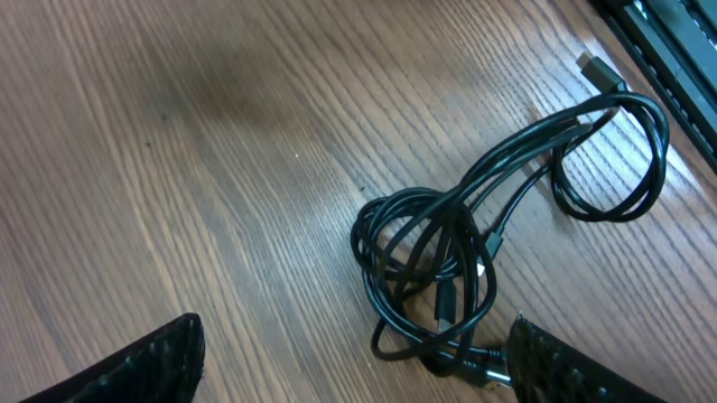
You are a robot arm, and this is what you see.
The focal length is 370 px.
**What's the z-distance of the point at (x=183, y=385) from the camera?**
approx. 8.4 cm

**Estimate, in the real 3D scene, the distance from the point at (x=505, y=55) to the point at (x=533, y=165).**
approx. 7.8 cm

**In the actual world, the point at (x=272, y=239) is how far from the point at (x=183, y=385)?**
approx. 18.9 cm

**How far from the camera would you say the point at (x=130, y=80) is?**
approx. 30.0 cm

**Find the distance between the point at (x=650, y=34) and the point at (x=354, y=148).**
approx. 19.5 cm

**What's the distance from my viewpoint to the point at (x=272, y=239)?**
approx. 27.1 cm

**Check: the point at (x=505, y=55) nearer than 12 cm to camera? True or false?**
false

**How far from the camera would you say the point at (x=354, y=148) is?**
approx. 26.4 cm

